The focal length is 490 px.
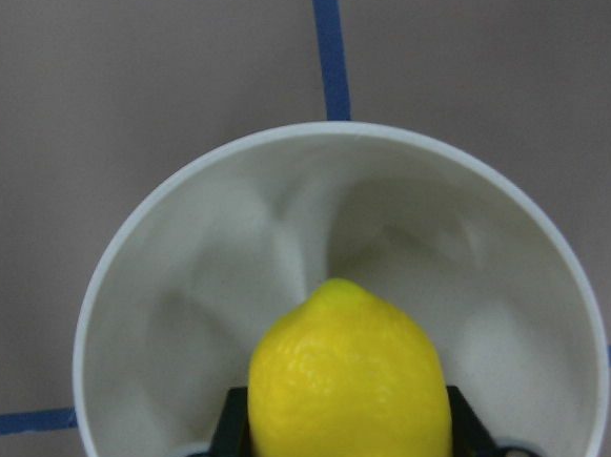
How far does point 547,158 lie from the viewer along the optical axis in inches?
7.68

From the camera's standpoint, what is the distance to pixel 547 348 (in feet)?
0.62

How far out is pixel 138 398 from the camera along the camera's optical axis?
6.49 inches

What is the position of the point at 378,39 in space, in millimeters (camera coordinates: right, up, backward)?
(29, 75, -195)

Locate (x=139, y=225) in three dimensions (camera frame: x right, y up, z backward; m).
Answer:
(-0.046, 0.001, -0.137)

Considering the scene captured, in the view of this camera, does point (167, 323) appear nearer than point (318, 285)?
Yes

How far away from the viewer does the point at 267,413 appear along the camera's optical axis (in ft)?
0.44

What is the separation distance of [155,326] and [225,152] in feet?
0.24

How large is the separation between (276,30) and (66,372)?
0.18 m

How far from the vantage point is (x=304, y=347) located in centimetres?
13.7

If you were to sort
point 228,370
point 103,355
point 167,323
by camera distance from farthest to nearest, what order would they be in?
point 228,370 > point 167,323 > point 103,355

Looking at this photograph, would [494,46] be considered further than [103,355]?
Yes

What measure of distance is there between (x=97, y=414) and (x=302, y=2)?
0.17 metres

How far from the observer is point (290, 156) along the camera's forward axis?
0.18 metres

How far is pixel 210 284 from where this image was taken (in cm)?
19.3

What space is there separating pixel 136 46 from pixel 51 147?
0.186 ft

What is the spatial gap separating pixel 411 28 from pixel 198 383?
0.534 feet

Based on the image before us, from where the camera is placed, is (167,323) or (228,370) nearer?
(167,323)

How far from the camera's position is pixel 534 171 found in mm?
196

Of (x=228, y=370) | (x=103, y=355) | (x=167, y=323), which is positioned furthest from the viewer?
(x=228, y=370)

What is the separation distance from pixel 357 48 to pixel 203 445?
161 millimetres

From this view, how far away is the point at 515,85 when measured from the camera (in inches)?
7.59

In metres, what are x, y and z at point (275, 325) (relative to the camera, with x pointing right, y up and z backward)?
(-0.010, -0.031, -0.154)
